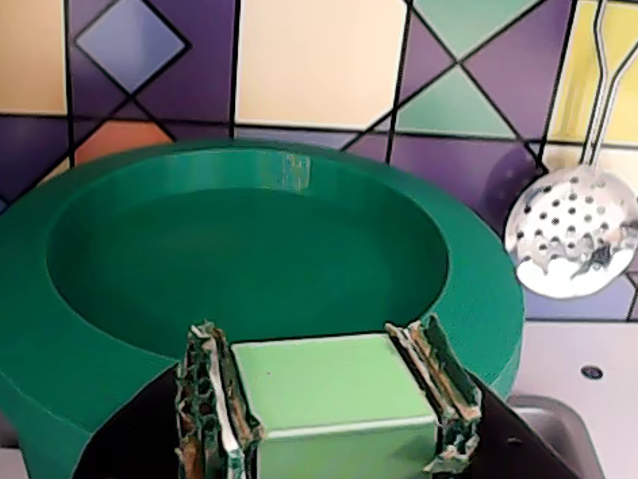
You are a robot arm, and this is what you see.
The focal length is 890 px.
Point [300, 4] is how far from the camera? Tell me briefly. It's 296 mm away.
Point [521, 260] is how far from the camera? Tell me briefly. It's 332 mm away.
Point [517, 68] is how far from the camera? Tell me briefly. It's 314 mm away.
